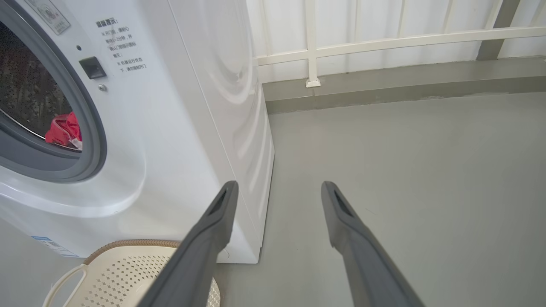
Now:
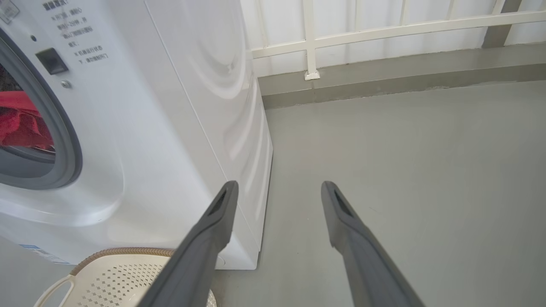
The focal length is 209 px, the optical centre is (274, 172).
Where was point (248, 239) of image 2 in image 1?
[252, 234]
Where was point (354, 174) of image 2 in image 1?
[352, 177]
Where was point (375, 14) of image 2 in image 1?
[374, 26]
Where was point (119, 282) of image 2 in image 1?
[127, 273]
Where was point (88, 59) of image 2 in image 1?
[128, 68]
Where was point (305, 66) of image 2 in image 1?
[306, 74]
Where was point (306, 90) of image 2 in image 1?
[307, 97]
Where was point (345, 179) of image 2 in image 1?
[343, 182]
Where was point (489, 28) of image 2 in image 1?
[482, 42]
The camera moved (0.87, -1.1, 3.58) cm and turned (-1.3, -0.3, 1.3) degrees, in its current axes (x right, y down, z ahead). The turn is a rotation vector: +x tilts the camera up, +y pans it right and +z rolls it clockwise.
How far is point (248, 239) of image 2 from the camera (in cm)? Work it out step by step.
Same point in image 1: (252, 234)
Lens distortion: small
Without the rotation = (252, 234) rotated by (1.3, 0.3, -1.3) degrees = (255, 229)
Parallax in y = 229 - 239 = -10 px
Pixels from centre = 229 - 172 = 57 px
Depth = (focal length * move down - pixels from centre * move ahead) / parallax = (209 * (-1.1) - 57 * 3.58) / (-10) = (-229.9 - 204.06) / (-10) = -433.96 / (-10) = 43.4 cm
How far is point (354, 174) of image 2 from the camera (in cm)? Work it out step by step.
Same point in image 1: (352, 177)
Lens distortion: small
Without the rotation = (352, 177) rotated by (1.3, 0.3, -1.3) degrees = (353, 170)
Parallax in y = 170 - 174 = -4 px, too small to triangulate
Depth ≈ 66.8 cm
